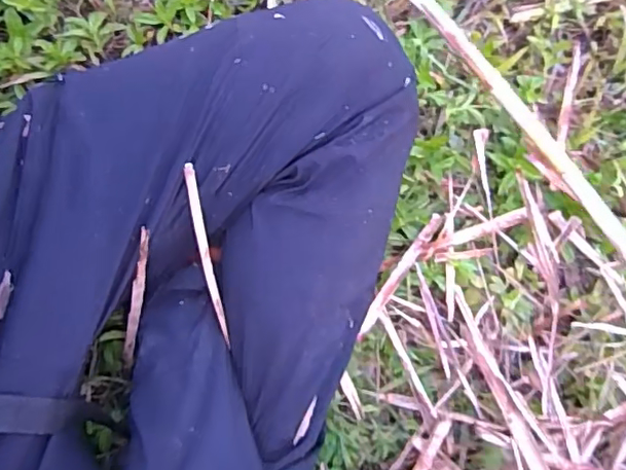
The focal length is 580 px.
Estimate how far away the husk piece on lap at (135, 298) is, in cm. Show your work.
Endpoints: (146, 228), (127, 368)
True size ≈ 11.5 cm
Size in pixels = √((146 - 127)² + (368 - 228)²) = 141 px
Distance = focal length × true size / size in pixels = 580 × 11.5 / 141 = 47.3 cm
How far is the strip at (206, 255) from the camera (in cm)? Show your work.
Endpoints: (188, 162), (227, 346)
True size ≈ 14.6 cm
Size in pixels = √((227 - 188)² + (346 - 162)²) = 188 px
Distance = focal length × true size / size in pixels = 580 × 14.6 / 188 = 45.0 cm
